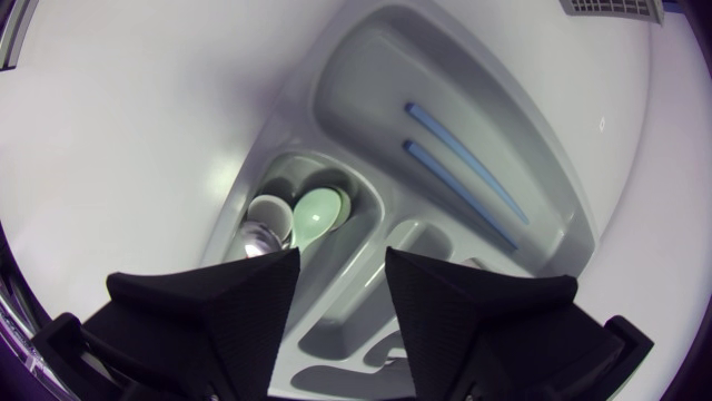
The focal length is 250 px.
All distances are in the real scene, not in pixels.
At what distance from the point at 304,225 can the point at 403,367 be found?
242 millimetres

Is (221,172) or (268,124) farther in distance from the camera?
(221,172)

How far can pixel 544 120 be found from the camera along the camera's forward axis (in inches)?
4.37

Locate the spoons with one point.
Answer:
(300, 217)

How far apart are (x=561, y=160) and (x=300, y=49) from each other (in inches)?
6.91

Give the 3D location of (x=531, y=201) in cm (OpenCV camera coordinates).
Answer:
(17.5, 1.2, 19.3)

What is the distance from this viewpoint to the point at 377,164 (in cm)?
11.5

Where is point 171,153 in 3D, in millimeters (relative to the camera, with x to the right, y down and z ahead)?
(-103, -21, 124)

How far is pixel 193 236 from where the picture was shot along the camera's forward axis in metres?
0.146

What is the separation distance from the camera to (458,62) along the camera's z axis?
0.111m

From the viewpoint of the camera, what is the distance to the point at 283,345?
14.4 cm

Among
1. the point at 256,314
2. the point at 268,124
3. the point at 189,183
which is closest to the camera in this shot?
the point at 256,314

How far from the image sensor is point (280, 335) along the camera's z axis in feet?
0.302

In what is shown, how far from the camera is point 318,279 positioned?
0.464 ft

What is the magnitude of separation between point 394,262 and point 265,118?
3.85 inches

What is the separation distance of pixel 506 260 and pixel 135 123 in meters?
0.255

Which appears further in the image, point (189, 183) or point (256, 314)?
point (189, 183)

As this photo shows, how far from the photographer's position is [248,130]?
0.130m
